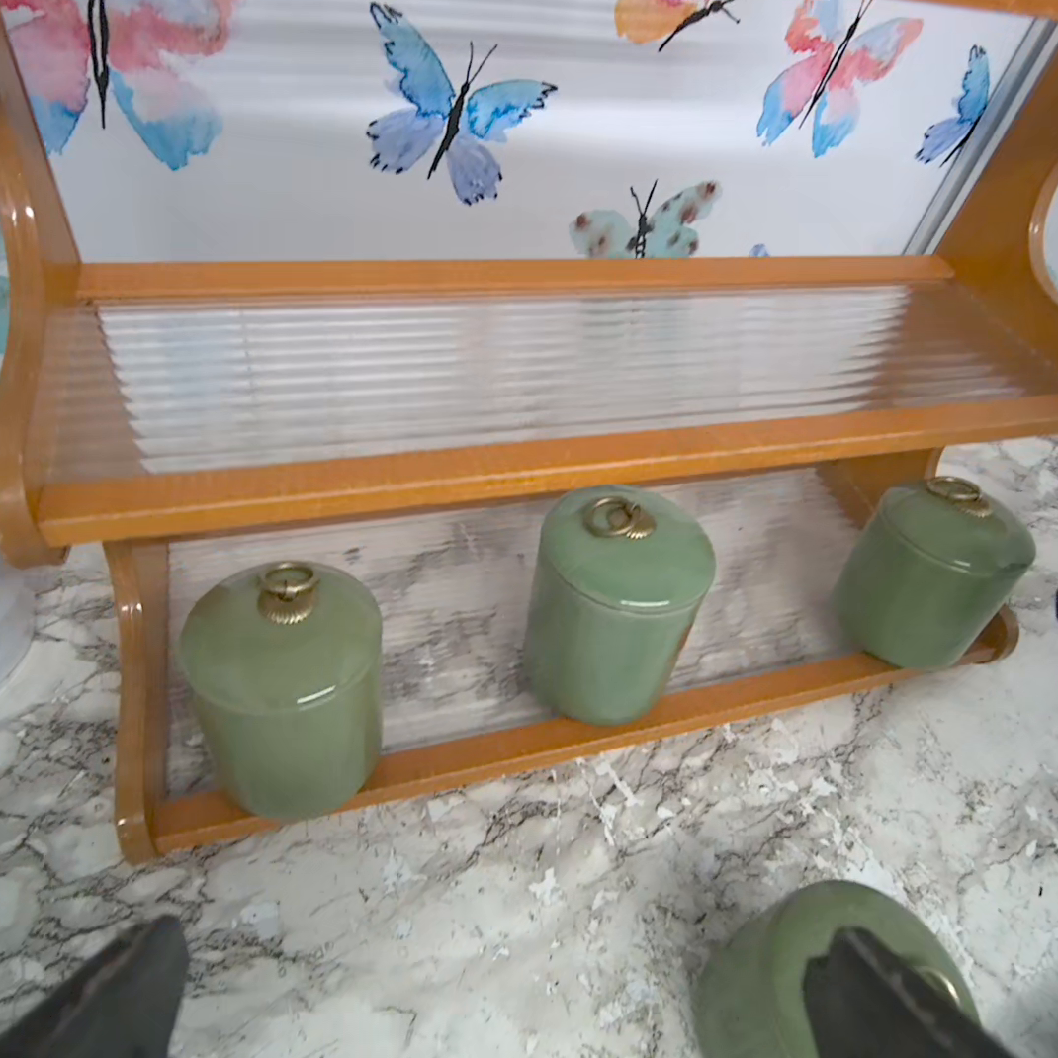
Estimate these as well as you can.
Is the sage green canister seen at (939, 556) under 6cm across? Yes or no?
no
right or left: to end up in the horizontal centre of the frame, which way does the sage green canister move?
left
